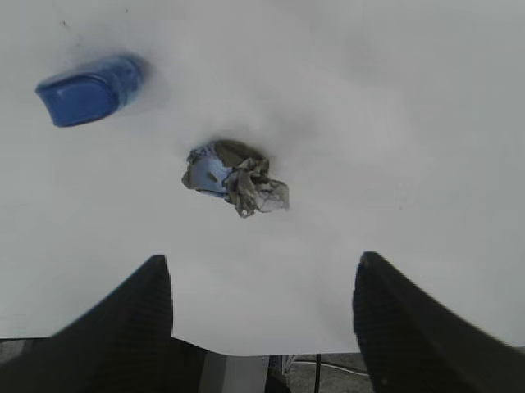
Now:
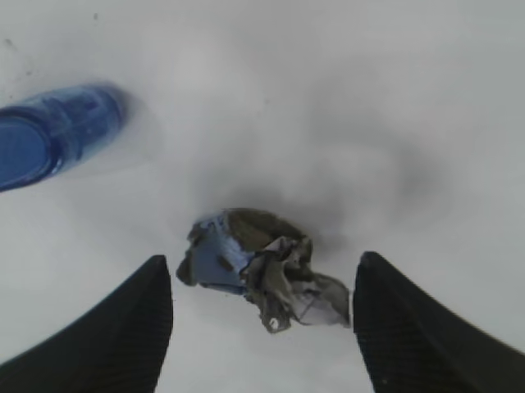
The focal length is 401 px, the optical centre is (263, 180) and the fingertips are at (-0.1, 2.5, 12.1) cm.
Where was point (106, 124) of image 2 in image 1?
[136, 83]
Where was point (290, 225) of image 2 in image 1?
[255, 151]
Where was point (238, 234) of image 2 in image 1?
[221, 155]
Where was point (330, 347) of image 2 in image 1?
[280, 226]
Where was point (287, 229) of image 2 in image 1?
[253, 153]
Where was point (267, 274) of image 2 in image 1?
[239, 183]
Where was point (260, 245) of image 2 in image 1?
[235, 163]
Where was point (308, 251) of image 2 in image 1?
[266, 167]
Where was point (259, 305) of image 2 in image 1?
[235, 202]
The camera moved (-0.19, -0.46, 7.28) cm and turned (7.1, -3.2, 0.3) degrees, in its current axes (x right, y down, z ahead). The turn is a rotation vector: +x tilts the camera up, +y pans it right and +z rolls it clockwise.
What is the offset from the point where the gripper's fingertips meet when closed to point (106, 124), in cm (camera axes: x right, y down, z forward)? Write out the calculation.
In image 1: (136, 83)
Lens distortion: small
Corrected for the turn = (136, 83) rotated by (-7.1, 3.2, -0.3) degrees = (162, 136)
Disparity in x = 162 − 106 = 56 px
Pixels from centre = 162 − 263 = -101 px
Depth = (focal length × move right − pixels from centre × move ahead) / disparity = (401 × (-0.19) − (-101) × 7.28) / 56 = (-76.19 − (-735.28)) / 56 = 659.09 / 56 = 11.8 cm
Right of the camera = (x − centre x) × depth / focal length = (106 − 263) × 11.8 / 401 = -4.6 cm
Down from the camera = (y − centre y) × depth / focal length = (124 − 180) × 11.8 / 401 = -1.6 cm
From the fingertips = (right, down, depth) − fingertips = (-4.6, -1.6, 11.8) − (-0.1, 2.5, 12.1) = (-4.5, -4.1, -0.3) cm
Between the fingers? no
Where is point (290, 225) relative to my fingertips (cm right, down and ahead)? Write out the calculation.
In image 1: (255, 151)
Lens distortion: small
Corrected for the turn = (255, 151) rotated by (-7.1, 3.2, -0.3) degrees = (277, 201)
Disparity in y = 201 − 225 = -24 px
Pixels from centre = 201 − 180 = 21 px
Depth = (focal length × move down − pixels from centre × move ahead) / disparity = (401 × (-0.46) − 21 × 7.28) / (-24) = (-184.46 − 152.88) / (-24) = -337.34 / (-24) = 14.1 cm
Right of the camera = (x − centre x) × depth / focal length = (290 − 263) × 14.1 / 401 = 0.9 cm
Down from the camera = (y − centre y) × depth / focal length = (225 − 180) × 14.1 / 401 = 1.6 cm
From the fingertips = (right, down, depth) − fingertips = (0.9, 1.6, 14.1) − (-0.1, 2.5, 12.1) = (1.0, -0.9, 2.0) cm
Between the fingers? no
